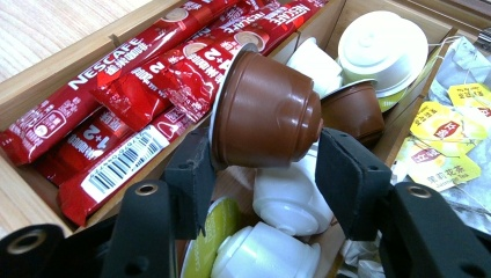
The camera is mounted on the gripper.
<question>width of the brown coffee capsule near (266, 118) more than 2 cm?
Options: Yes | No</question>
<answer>Yes</answer>
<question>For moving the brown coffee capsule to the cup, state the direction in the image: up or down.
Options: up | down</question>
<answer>down</answer>
